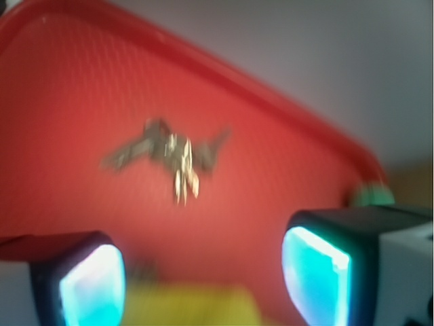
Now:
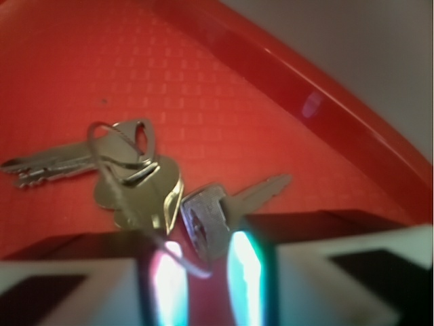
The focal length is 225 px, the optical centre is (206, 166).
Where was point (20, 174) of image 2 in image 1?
[110, 163]
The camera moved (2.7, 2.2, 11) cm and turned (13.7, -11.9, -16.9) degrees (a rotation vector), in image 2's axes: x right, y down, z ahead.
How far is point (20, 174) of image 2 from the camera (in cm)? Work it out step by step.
In image 1: (110, 163)
Lens distortion: too large to triangulate
Depth by eye ≈ 7.9 cm
